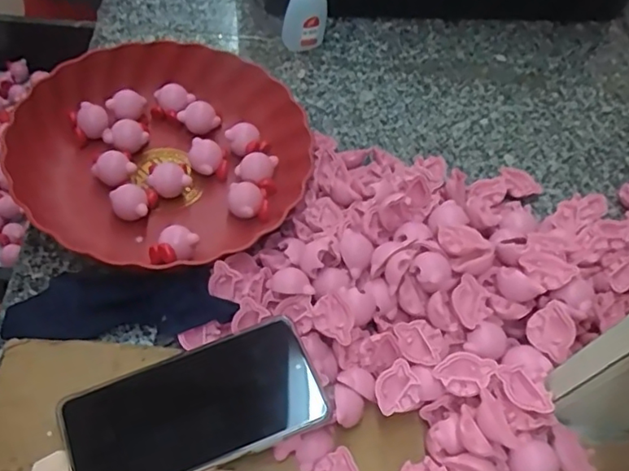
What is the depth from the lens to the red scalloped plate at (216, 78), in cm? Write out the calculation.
Edge pixels: (1, 157), (311, 157)
Real span parallel to the image plane ≈ 25.9 cm
Apparent span = 311 − 1 = 310 px
Focal length ≈ 580 px
Depth = focal length × real span ÷ apparent span = 580 × 25.9 ÷ 310 = 48.5 cm
